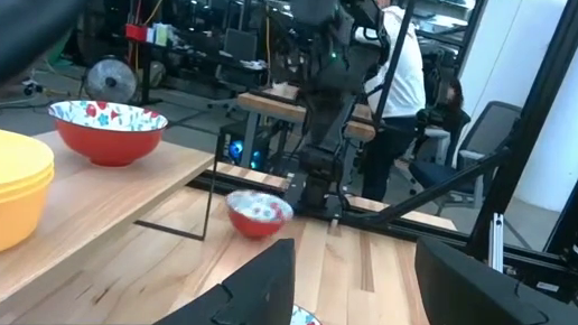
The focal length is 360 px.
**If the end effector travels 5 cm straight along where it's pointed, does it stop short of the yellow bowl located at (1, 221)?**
yes

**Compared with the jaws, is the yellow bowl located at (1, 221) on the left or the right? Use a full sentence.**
To bring the tool in line with the yellow bowl located at (1, 221), nudge it left.

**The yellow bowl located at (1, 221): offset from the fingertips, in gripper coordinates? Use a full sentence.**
Measured from the fingertips in gripper coordinates, the yellow bowl located at (1, 221) lies 21.7 cm left, 3.9 cm down and 11.1 cm forward.

